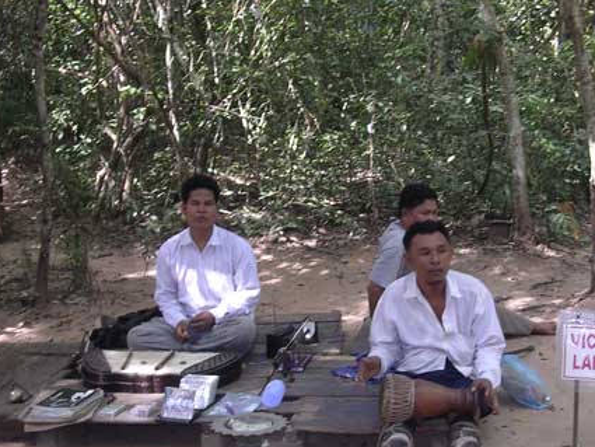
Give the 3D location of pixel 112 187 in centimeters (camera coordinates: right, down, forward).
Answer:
(-206, -41, 999)

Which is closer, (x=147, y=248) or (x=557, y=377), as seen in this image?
(x=557, y=377)

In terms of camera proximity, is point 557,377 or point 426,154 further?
point 426,154

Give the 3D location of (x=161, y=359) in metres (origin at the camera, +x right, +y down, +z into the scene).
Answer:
(-0.74, 0.74, 4.88)

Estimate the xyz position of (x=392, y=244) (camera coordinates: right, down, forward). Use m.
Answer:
(0.55, 0.12, 5.15)

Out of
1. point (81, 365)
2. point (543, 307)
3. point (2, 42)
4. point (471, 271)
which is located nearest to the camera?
point (81, 365)

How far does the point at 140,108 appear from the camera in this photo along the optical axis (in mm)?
9595

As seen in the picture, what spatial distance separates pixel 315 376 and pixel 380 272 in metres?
0.71

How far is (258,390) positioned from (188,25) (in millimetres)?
5981

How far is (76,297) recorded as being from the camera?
7.56 meters

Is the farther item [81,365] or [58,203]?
[58,203]

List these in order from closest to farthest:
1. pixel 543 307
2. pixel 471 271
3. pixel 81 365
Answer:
1. pixel 81 365
2. pixel 543 307
3. pixel 471 271

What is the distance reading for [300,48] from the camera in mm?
9314

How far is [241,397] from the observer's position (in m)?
4.56

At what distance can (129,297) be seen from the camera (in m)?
7.72

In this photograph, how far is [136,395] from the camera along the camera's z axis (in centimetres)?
469

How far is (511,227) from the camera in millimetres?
8951

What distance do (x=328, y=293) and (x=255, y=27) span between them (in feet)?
10.1

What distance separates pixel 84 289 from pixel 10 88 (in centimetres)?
520

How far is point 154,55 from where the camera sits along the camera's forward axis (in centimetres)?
994

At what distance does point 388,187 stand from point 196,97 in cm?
227

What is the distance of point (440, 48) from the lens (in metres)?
9.72

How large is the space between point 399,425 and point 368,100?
19.3 feet
